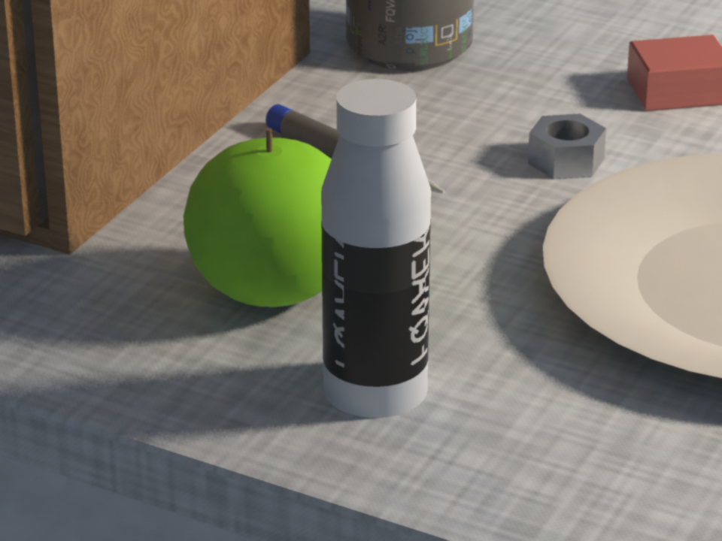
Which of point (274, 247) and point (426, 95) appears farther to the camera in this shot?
point (426, 95)

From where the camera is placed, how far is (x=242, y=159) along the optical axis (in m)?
0.96

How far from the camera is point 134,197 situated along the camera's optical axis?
1071 mm

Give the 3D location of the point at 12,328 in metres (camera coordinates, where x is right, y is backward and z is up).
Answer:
(-0.147, -0.979, -0.025)

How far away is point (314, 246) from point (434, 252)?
0.09 m

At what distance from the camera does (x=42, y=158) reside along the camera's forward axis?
1.02 meters

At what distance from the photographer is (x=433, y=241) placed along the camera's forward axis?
1040 mm

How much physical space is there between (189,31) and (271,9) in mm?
81

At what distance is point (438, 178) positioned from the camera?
1.09 meters

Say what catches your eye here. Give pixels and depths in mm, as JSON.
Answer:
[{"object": "block", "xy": [676, 72], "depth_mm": 1138}, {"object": "bottle", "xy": [375, 255], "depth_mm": 883}]

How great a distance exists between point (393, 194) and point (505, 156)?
242 mm

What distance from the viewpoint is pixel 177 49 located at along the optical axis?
1074 mm

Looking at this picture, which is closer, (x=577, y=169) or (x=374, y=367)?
(x=374, y=367)

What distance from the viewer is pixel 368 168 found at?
2.856 ft

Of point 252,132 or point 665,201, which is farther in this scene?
point 252,132

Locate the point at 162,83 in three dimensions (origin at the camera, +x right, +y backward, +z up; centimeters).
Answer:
(-9.1, -106.9, 8.6)

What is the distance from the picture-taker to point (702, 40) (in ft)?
3.82

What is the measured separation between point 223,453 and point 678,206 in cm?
26.5
